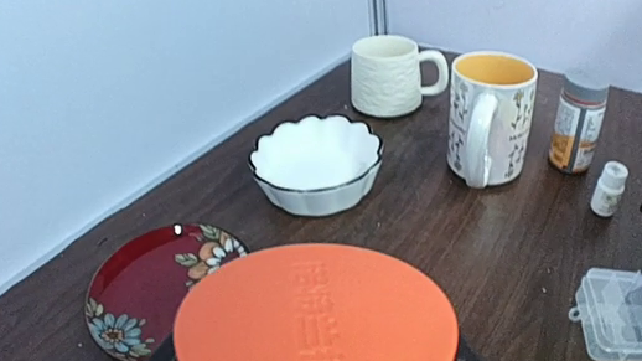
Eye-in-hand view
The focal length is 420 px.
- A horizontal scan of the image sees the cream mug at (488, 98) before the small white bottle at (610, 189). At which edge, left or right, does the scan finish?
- right
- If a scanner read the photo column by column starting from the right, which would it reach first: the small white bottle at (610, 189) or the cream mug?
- the small white bottle
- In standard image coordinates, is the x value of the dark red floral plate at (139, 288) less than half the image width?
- yes
